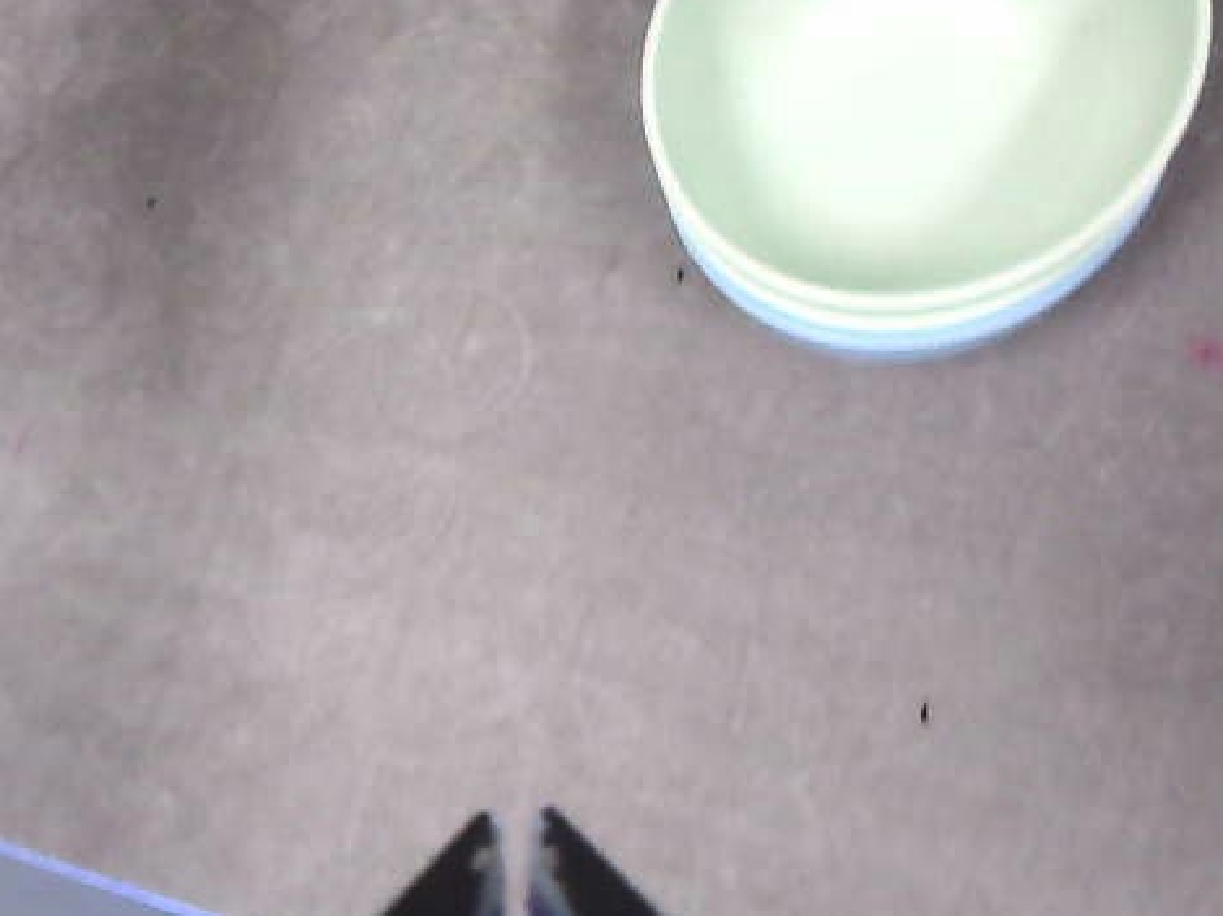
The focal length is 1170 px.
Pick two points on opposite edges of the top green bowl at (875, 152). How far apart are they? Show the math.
Real size ≈ 12.3 cm
Opposite edges: (651, 153), (1172, 153)
Size in the image = 1172 - 651 = 521 px
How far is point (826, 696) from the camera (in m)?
0.358
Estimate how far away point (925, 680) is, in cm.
35.1
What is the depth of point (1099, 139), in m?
0.318
